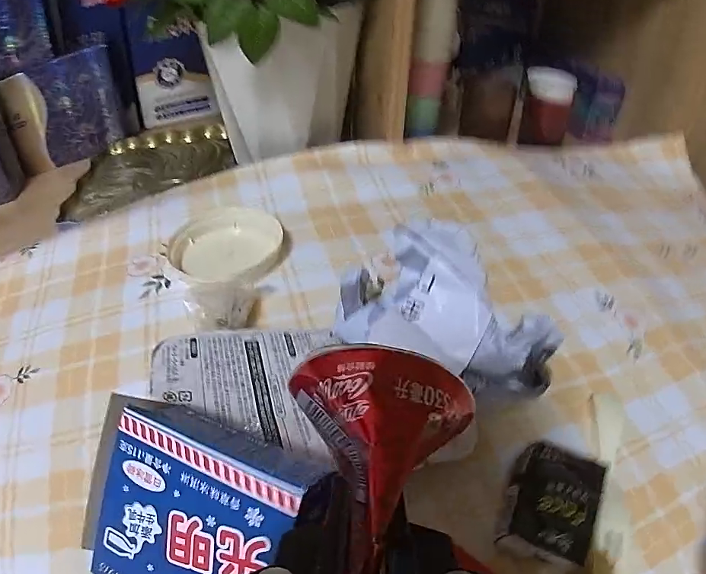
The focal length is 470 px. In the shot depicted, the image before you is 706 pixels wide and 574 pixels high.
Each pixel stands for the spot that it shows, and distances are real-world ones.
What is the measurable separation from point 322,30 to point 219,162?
22.0cm

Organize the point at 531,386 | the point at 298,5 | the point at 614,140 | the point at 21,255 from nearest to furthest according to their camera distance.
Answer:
the point at 531,386 → the point at 298,5 → the point at 21,255 → the point at 614,140

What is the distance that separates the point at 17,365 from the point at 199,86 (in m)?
0.488

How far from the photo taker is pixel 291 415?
0.221 m

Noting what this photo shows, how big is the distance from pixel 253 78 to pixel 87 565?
41.2 cm

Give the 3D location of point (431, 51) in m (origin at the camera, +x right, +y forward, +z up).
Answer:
(0.080, 0.454, 0.255)

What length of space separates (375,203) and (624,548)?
1.102 ft

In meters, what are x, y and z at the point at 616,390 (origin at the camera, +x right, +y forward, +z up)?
(0.176, 0.272, -0.063)

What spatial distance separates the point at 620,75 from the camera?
600mm

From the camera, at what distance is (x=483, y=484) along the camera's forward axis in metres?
0.225

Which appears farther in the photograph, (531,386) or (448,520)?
(531,386)

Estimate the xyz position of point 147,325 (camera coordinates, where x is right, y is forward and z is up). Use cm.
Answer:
(-14.3, 30.5, -2.2)

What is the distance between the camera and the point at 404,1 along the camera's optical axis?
1.225ft

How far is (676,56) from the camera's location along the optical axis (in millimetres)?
485

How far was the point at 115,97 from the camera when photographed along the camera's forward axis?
0.543 m

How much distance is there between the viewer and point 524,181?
46.1 centimetres

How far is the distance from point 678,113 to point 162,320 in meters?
0.693

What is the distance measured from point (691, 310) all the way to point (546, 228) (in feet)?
0.508

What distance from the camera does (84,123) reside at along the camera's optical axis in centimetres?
54.4

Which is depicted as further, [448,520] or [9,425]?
[9,425]

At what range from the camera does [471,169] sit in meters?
0.472

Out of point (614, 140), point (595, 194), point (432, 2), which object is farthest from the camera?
point (614, 140)

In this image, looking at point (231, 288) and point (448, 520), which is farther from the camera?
point (231, 288)
